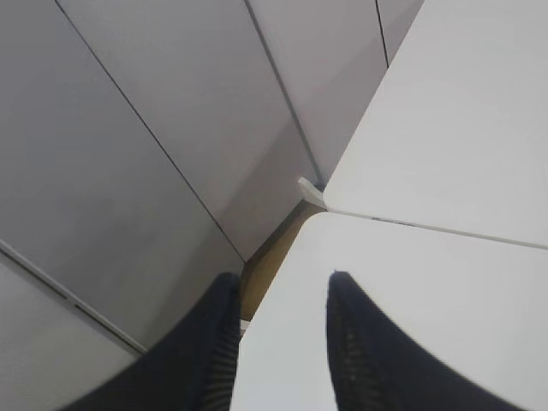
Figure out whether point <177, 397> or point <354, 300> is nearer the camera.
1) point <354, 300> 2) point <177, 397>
2)
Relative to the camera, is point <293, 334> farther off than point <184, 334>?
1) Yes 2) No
1)
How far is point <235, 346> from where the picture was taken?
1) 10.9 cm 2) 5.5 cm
1)
